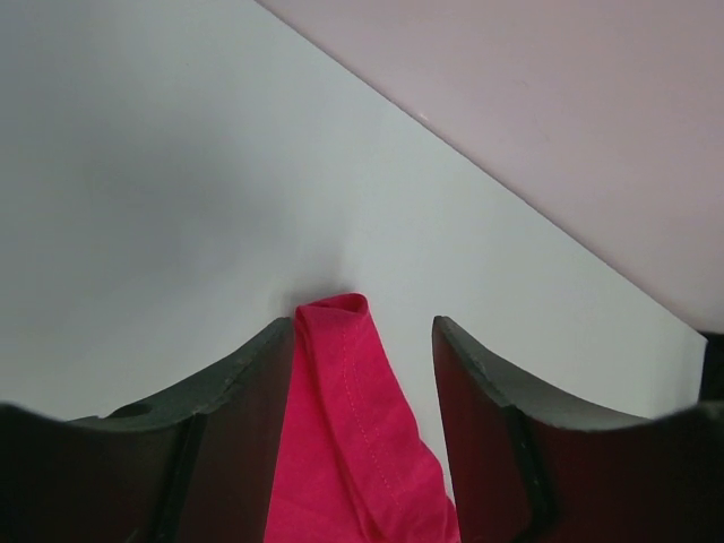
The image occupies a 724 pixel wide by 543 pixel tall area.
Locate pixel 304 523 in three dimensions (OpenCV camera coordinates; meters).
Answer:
(-0.026, 0.106, 0.183)

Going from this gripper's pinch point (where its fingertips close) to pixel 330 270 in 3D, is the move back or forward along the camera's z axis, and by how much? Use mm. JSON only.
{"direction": "forward", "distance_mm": 46}

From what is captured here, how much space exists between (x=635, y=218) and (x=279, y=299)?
0.729 feet

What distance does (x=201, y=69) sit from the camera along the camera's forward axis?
6.18 inches

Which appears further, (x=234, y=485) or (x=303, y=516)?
(x=303, y=516)

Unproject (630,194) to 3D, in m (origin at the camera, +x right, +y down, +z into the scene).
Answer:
(0.143, -0.041, 0.238)

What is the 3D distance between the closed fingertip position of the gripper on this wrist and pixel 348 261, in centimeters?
5.7

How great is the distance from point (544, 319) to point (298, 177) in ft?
0.691

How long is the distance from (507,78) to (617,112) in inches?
1.79

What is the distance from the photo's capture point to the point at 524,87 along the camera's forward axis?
0.573ft

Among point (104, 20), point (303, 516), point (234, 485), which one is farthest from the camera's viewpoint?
point (303, 516)

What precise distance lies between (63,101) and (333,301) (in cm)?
11.6

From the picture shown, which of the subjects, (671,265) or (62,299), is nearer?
(62,299)

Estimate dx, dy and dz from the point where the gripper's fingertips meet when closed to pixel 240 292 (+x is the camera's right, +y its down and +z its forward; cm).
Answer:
(-4.7, -0.9, 2.0)

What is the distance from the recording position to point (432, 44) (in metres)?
0.165

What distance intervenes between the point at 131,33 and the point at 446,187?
158 millimetres

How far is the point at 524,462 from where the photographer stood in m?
0.065

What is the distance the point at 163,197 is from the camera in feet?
0.495

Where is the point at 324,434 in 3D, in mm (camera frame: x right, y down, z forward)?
(-18, 70, 187)

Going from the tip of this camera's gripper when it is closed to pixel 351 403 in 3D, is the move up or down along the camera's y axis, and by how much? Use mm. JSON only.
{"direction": "down", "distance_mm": 40}

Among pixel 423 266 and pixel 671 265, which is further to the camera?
pixel 671 265

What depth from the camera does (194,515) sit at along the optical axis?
0.069m

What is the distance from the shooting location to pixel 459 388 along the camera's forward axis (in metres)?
0.109

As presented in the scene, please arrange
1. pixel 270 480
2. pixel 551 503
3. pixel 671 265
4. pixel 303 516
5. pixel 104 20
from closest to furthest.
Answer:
pixel 551 503, pixel 270 480, pixel 104 20, pixel 303 516, pixel 671 265

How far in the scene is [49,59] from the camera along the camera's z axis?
0.424 feet

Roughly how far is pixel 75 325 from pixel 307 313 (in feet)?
0.256

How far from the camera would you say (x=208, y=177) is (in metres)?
0.160
